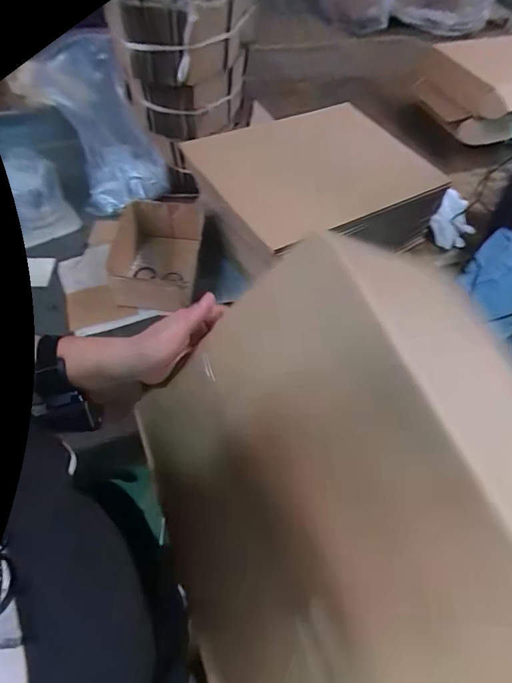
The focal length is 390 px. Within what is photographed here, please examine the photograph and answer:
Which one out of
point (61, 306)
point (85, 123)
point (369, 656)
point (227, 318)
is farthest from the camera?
point (85, 123)

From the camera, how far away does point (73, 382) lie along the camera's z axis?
16.89 inches

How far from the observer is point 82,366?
42.2 centimetres

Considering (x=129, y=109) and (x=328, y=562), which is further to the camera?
(x=129, y=109)

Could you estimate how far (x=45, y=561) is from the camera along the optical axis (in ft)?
1.30

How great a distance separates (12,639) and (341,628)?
0.941 feet

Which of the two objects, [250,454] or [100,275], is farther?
[100,275]

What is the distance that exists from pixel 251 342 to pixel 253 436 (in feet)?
0.71

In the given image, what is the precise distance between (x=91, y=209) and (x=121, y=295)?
313mm

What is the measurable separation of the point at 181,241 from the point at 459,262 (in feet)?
2.10

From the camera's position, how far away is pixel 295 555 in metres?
0.40

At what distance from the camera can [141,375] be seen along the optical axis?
436mm

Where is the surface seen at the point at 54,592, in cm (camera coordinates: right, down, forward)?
(-19.7, 24.6, 38.5)

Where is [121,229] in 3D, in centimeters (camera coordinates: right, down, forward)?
(-28.9, -24.1, 84.3)

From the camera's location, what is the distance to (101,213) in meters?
0.92

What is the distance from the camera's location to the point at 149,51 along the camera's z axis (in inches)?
28.05

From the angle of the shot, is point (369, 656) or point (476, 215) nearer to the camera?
point (369, 656)

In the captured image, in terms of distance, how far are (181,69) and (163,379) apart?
2.104ft

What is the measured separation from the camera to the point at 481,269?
888 millimetres

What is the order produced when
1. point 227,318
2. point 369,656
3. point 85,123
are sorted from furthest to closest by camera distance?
1. point 85,123
2. point 227,318
3. point 369,656

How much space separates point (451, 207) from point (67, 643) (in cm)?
105.8

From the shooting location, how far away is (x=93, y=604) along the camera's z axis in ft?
1.28

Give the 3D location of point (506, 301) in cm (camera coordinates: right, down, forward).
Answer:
(54.5, -8.8, 85.7)
